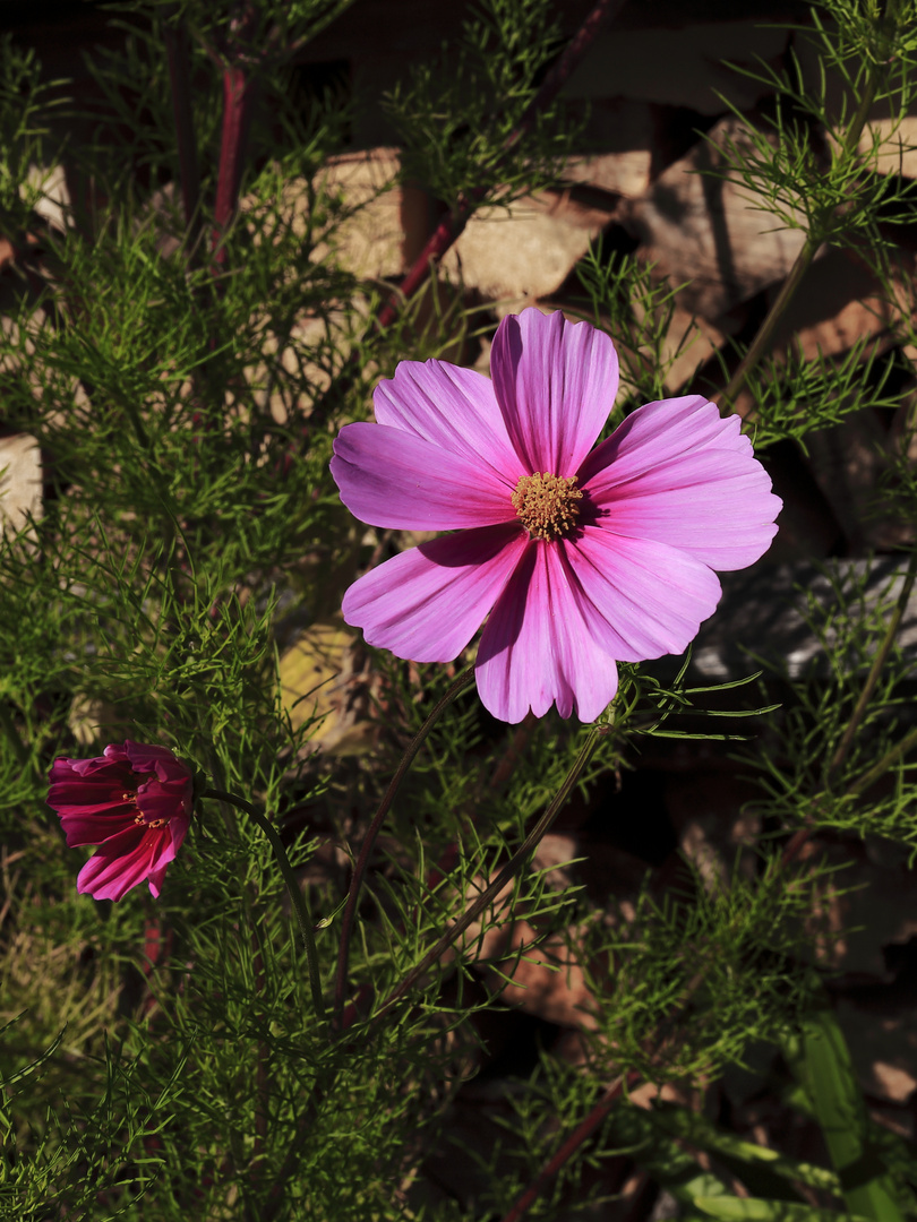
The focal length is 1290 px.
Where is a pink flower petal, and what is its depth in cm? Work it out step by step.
Pixel: (685, 483)
Opposite edges: (605, 441), (776, 532)
Size in the image = √((776 - 605)² + (532 - 441)²) = 194 px
True size ≈ 3.3 cm
Distance from the camera = focal length × true size / size in the image = 1290 × 3.3 / 194 = 21.9 cm
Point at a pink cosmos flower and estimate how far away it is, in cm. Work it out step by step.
Pixel: (548, 518)
Opposite edges: (342, 497), (772, 536)
Size in the image = √((772 - 342)² + (536 - 497)²) = 432 px
True size ≈ 7.3 cm
Distance from the camera = focal length × true size / size in the image = 1290 × 7.3 / 432 = 21.8 cm
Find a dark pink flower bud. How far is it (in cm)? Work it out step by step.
Pixel: (123, 814)
Opposite edges: (119, 898), (128, 739)
Size in the image = √((128 - 119)² + (898 - 739)²) = 159 px
True size ≈ 2.8 cm
Distance from the camera = focal length × true size / size in the image = 1290 × 2.8 / 159 = 22.7 cm
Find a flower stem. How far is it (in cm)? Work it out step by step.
Pixel: (375, 835)
Opposite edges: (333, 1025), (470, 667)
Size in the image = √((470 - 333)² + (1025 - 667)²) = 383 px
True size ≈ 6.5 cm
Distance from the camera = focal length × true size / size in the image = 1290 × 6.5 / 383 = 21.9 cm
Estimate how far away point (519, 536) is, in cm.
22.6
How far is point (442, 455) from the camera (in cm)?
22.2
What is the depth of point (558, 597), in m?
0.217
